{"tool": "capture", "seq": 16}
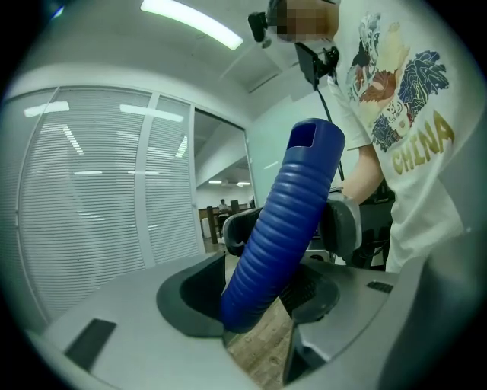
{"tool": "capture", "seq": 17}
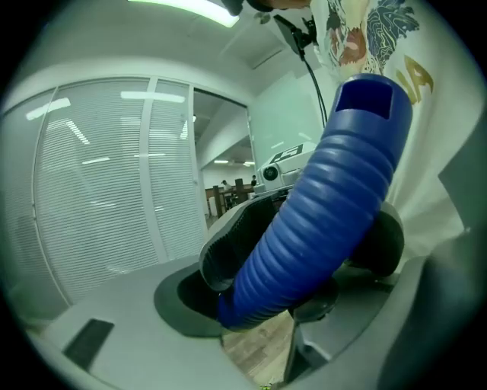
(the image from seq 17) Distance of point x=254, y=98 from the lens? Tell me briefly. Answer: Relative to the camera, point x=254, y=98 sits at a depth of 1.77 meters.
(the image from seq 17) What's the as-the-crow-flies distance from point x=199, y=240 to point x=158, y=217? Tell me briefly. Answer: Between point x=199, y=240 and point x=158, y=217, the distance is 0.46 meters.
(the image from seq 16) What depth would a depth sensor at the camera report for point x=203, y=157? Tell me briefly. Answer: Point x=203, y=157 appears at a camera distance of 3.94 meters.
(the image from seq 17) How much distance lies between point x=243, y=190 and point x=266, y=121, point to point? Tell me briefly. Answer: The distance of point x=243, y=190 from point x=266, y=121 is about 1.71 meters.
